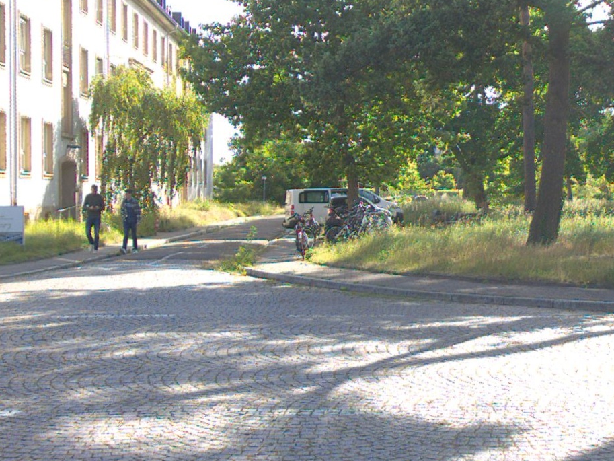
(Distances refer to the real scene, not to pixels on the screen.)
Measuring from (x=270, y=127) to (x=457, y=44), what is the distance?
15.5 meters

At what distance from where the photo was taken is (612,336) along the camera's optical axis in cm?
1125

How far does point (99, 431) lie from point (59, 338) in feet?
15.6

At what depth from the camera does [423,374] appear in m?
9.09

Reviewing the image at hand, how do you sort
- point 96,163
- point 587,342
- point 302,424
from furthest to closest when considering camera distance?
point 96,163 → point 587,342 → point 302,424

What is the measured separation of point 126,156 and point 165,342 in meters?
37.9

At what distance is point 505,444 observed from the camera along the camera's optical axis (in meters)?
6.81

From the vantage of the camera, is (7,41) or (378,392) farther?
(7,41)

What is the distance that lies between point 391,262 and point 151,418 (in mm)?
14194

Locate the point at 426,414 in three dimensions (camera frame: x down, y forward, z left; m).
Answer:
(1.22, 7.57, -0.84)

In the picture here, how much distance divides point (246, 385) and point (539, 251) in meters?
15.3

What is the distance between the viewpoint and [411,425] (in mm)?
7333

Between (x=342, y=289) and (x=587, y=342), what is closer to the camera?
(x=587, y=342)

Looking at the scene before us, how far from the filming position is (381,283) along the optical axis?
18.8 meters

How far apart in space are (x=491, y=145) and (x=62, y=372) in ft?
177

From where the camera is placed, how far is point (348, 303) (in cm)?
1586

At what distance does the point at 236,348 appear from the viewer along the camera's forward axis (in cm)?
1083

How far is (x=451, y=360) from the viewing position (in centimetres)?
993

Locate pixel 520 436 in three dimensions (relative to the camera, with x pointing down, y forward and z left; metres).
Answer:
(1.28, 7.02, -1.39)

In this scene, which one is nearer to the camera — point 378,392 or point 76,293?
point 378,392

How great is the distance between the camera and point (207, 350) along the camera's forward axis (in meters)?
10.8

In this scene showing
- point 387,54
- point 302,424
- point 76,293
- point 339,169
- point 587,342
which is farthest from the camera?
point 339,169

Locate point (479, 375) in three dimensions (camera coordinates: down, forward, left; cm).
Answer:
(117, 913, -146)
